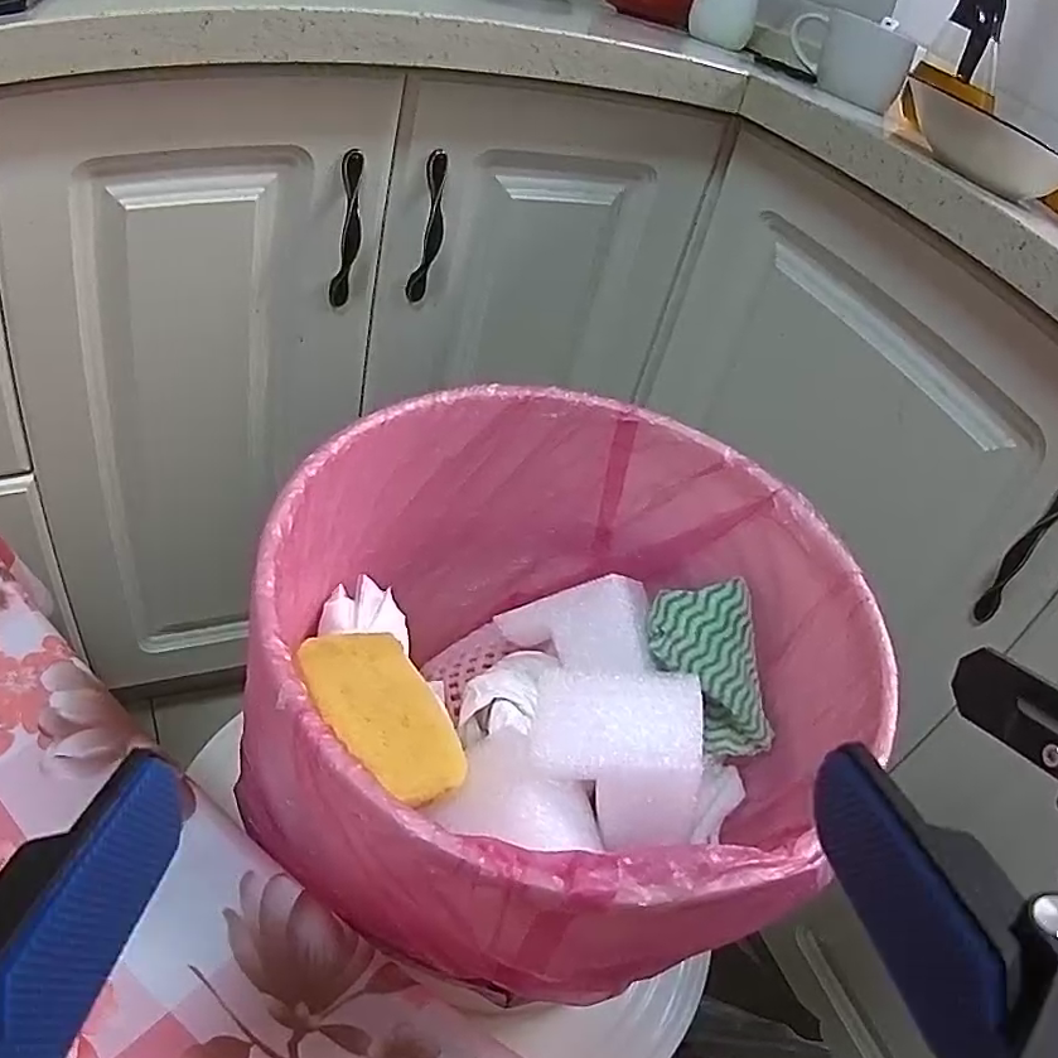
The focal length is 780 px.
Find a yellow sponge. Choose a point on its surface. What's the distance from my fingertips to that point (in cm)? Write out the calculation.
Where the fingertips would meet: pixel (496, 742), depth ≈ 13.1 cm
Yellow sponge: pixel (365, 686), depth ≈ 26.7 cm
Forward = object depth − fingertip depth = 26.7 − 13.1 = 13.6 cm
Right of the fingertips ≈ -4.6 cm
Down from the fingertips ≈ 1.7 cm
Straight-line distance = √(forward² + right² + down²) = √(13.6² + (-4.6)² + 1.7²) = 14.5 cm
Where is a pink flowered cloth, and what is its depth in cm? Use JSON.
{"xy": [274, 1051], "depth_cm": 19.4}
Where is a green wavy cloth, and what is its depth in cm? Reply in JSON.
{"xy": [701, 634], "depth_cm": 33.6}
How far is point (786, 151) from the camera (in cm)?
54.9
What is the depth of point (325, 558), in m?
0.312
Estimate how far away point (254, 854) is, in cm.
24.1
